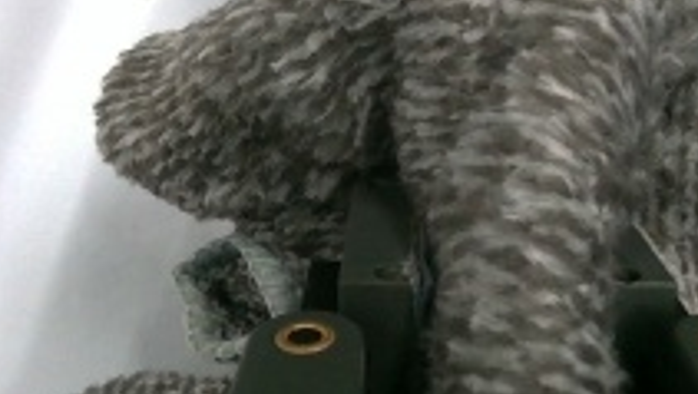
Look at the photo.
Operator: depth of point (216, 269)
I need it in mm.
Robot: 125 millimetres
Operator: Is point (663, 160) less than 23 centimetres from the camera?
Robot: yep
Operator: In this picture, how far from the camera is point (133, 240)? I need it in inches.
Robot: 6.5 inches
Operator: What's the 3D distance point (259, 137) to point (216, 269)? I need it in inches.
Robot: 1.4 inches
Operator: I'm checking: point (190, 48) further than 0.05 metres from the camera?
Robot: yep
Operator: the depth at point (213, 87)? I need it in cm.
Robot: 9.5 centimetres
